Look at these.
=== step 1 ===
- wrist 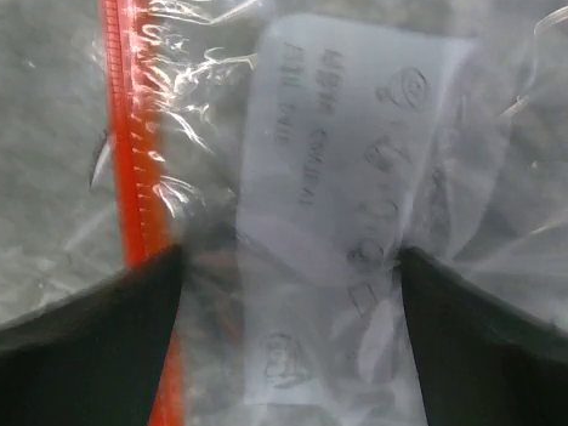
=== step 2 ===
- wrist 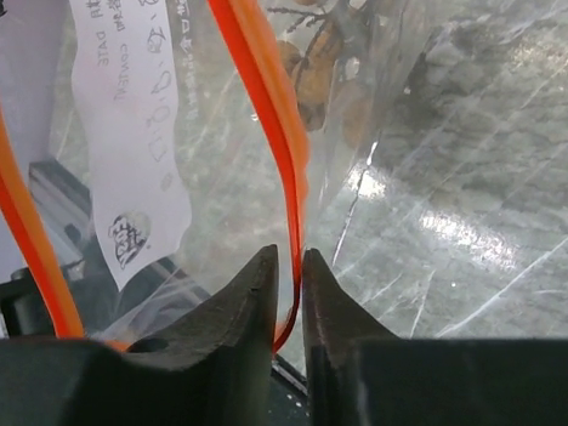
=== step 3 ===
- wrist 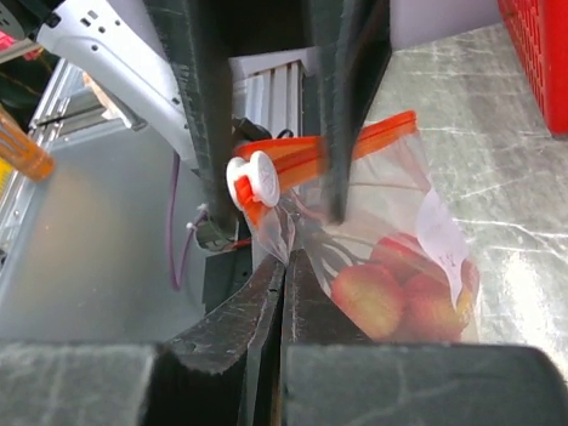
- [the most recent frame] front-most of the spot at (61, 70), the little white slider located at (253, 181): little white slider located at (253, 181)
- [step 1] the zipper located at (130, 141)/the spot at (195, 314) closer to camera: zipper located at (130, 141)
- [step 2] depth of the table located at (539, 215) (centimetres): 27.9
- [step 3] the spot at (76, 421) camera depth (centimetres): 3.2
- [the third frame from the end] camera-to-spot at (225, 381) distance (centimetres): 17.4
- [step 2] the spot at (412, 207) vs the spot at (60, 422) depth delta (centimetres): 30.2
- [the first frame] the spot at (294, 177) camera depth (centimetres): 14.2
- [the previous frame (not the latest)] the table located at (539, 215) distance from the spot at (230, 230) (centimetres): 27.5
